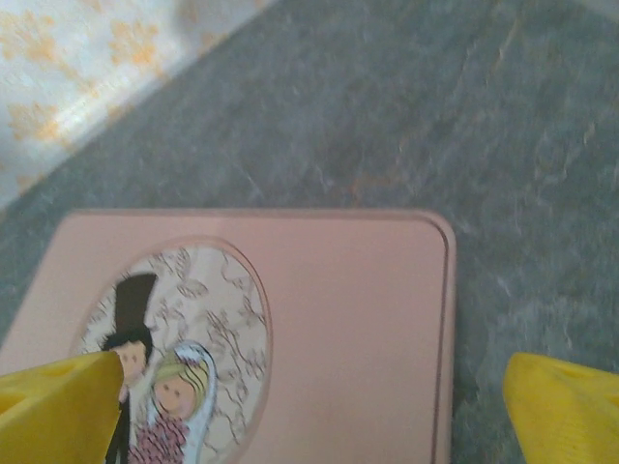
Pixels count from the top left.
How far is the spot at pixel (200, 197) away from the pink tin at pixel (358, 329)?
224 millimetres.

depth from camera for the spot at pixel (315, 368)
144 millimetres.

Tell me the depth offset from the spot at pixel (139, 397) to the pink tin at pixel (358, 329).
-23 millimetres.

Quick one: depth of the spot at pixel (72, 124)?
440 millimetres.

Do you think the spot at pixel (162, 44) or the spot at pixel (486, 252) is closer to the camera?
The spot at pixel (486, 252).

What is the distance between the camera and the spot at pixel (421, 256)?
149 millimetres.

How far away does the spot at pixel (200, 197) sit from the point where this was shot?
327 millimetres.

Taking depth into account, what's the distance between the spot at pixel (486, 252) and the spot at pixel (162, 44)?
404 millimetres.

